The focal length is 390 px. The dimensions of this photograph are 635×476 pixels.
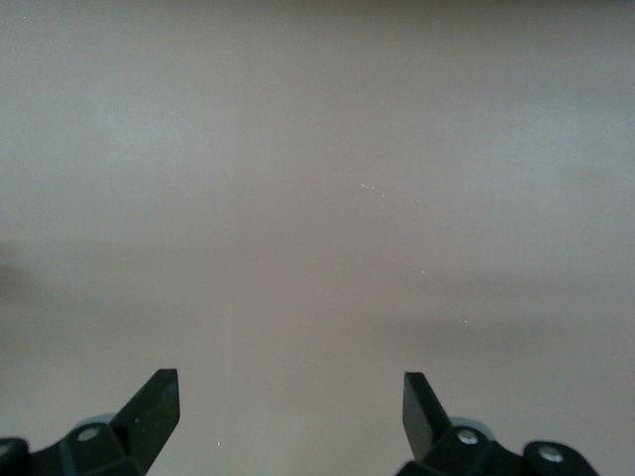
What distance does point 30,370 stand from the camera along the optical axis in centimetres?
59.0

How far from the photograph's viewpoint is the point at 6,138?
542mm

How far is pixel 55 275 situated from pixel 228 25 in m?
0.443

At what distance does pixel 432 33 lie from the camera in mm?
519

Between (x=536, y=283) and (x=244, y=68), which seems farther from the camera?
(x=536, y=283)

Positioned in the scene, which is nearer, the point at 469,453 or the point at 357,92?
the point at 469,453

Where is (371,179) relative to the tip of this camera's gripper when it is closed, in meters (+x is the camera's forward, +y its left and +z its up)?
(0.383, -0.084, 0.145)

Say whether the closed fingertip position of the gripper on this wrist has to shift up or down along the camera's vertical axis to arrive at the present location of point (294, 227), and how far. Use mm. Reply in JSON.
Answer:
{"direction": "up", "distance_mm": 77}

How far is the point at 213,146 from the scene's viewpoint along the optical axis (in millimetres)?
541

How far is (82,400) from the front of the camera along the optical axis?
23.50 inches

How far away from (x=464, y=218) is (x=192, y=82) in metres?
0.429

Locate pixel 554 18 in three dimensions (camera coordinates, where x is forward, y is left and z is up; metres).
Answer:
(0.516, -0.317, 0.300)

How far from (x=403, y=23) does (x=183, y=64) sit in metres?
0.307

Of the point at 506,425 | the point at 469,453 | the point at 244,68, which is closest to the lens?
the point at 469,453

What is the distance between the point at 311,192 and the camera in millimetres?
550

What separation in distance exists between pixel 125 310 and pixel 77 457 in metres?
0.537

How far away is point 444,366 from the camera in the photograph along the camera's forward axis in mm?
585

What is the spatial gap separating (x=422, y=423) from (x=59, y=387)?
0.670 meters

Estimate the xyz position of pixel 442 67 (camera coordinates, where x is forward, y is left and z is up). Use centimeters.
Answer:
(52.5, -16.8, 23.6)

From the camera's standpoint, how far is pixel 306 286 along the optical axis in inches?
22.39

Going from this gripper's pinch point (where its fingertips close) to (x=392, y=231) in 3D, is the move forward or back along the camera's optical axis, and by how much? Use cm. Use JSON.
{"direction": "forward", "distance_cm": 39.3}

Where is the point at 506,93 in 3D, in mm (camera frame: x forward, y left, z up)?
(529, -259, 203)

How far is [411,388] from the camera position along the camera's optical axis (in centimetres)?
13.5

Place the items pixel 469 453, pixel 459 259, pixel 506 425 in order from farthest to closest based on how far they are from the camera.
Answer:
pixel 506 425, pixel 459 259, pixel 469 453

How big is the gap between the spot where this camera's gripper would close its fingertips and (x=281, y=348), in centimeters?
43.5

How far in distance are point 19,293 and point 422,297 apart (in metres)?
0.605
